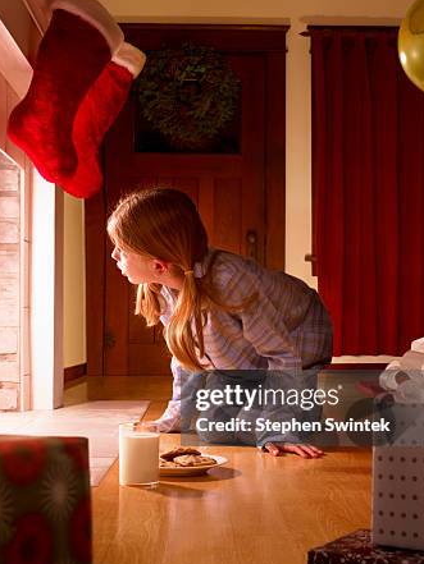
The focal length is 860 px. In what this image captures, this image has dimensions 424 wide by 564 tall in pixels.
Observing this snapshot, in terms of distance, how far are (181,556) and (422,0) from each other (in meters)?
0.82

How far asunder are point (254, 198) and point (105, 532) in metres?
3.92

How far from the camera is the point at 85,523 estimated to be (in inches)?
23.5

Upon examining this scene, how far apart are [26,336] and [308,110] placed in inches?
99.3

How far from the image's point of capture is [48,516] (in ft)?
1.89

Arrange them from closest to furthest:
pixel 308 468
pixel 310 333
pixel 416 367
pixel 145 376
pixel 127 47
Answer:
pixel 416 367
pixel 308 468
pixel 310 333
pixel 127 47
pixel 145 376

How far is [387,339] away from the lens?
5081mm

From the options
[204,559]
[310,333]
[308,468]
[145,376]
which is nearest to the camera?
[204,559]

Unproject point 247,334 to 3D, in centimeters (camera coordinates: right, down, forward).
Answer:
(10, 14, 230)

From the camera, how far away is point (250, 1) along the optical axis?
5.16 metres

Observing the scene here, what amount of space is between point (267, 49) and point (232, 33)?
23 cm

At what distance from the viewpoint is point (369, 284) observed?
509cm

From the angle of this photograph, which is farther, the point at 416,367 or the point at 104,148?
the point at 104,148

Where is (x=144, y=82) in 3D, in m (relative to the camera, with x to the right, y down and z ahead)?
(-0.41, -1.19, 5.12)

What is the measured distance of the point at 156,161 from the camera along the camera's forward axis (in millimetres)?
5155

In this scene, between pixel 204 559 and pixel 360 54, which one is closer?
pixel 204 559

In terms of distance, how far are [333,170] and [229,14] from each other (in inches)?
44.5

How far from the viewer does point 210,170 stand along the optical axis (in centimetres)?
520

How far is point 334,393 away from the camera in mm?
3663

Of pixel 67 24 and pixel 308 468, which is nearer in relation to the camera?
pixel 308 468

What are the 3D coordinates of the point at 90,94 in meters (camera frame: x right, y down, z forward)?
(-0.45, -0.69, 3.14)

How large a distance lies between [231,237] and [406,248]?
1053 millimetres

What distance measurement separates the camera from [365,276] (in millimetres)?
5102
